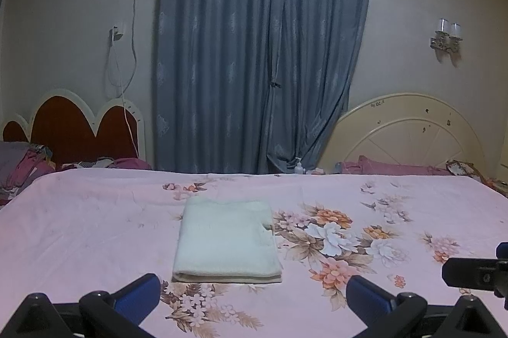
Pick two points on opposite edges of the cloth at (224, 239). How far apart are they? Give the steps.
Physical span ~ 18.2 cm
Edge pixels: (178, 239), (274, 240)
Apparent span = sqrt((274 - 178)**2 + (240 - 239)**2) = 96 px
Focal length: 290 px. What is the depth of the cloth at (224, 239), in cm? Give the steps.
Distance from the camera = focal length * physical span / apparent span = 290 * 18.2 / 96 = 55.0 cm
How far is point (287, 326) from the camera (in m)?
0.374
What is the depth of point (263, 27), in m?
1.594
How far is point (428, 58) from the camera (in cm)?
174.5
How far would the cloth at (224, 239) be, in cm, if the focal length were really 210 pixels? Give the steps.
Distance from the camera = focal length * physical span / apparent span = 210 * 18.2 / 96 = 39.8 cm
